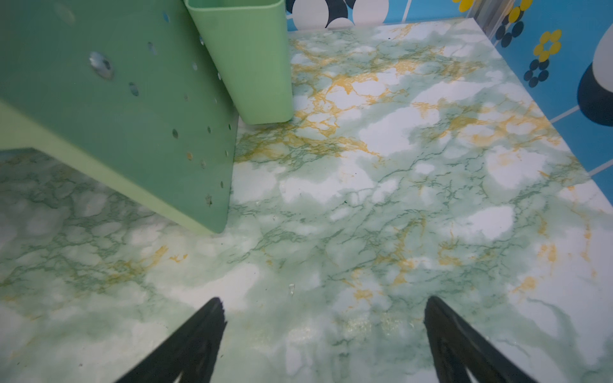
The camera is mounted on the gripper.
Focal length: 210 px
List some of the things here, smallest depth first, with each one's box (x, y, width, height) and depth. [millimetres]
- green perforated rack: [0, 0, 238, 232]; 96 mm
- green plastic bin: [185, 0, 109, 124]; 146 mm

